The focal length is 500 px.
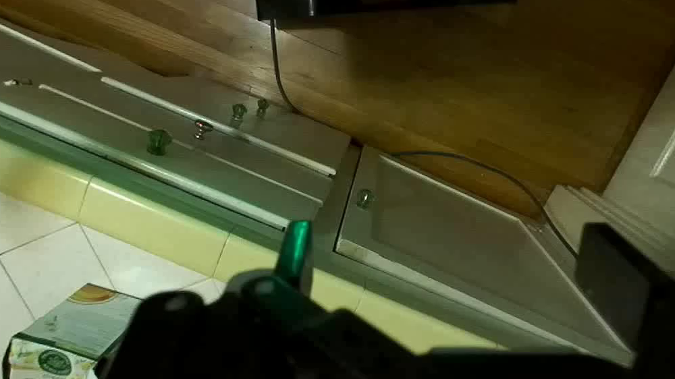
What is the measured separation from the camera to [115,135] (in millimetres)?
855

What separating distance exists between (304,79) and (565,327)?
1.201m

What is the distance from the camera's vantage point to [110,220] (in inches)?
26.53

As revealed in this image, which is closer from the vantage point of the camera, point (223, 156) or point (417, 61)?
point (223, 156)

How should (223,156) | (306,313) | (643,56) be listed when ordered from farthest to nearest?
(643,56)
(223,156)
(306,313)

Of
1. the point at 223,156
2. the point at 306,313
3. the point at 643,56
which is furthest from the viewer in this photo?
the point at 643,56

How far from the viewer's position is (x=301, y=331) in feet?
0.305

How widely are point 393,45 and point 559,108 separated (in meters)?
0.610

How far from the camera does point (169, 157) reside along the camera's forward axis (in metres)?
0.875

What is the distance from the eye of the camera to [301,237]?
14.3 centimetres

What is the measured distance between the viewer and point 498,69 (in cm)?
165.7

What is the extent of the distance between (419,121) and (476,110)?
0.656ft

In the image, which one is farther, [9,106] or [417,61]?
[417,61]

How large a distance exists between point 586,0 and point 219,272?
1.489 meters

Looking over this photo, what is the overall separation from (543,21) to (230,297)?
5.678ft

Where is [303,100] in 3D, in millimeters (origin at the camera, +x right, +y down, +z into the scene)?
(-121, -317, 1768)

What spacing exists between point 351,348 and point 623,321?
0.281ft

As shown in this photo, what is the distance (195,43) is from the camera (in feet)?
5.490

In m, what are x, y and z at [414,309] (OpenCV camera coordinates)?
(0.107, 0.168, 0.687)

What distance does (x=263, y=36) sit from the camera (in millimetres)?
1650

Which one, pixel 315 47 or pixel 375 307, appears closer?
pixel 375 307

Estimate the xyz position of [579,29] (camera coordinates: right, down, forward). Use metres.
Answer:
(0.788, -0.522, 1.592)

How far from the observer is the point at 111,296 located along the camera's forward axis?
0.685 meters
